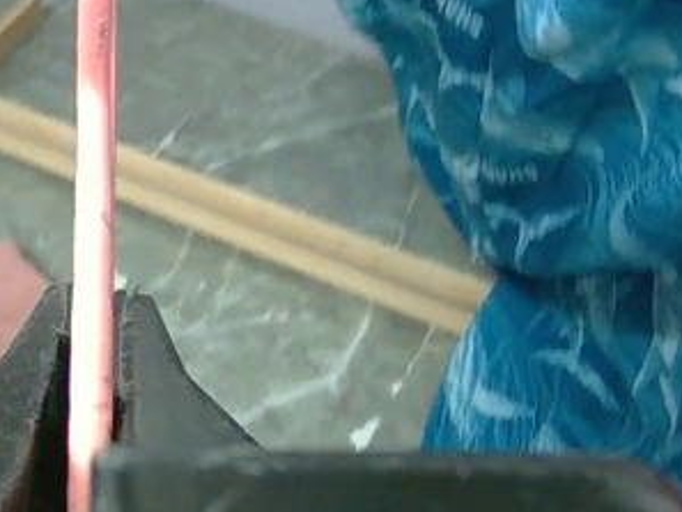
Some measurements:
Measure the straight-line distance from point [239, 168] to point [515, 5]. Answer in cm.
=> 39.5cm
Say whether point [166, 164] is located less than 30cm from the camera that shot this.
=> No
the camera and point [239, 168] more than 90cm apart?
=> No
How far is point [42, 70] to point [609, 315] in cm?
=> 46.1cm
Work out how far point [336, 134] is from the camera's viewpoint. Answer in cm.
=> 71.0cm
